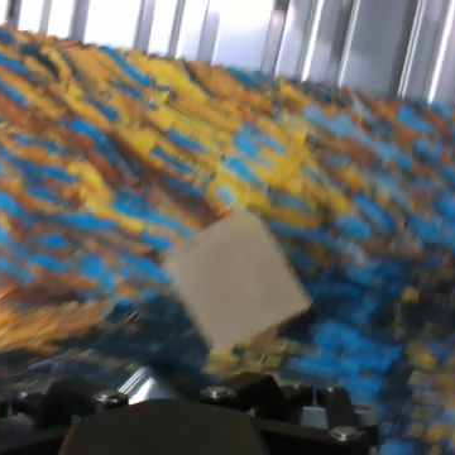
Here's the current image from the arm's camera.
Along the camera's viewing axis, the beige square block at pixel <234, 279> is 0.312 metres out.
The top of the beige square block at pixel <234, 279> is 0.055 metres above the work surface.
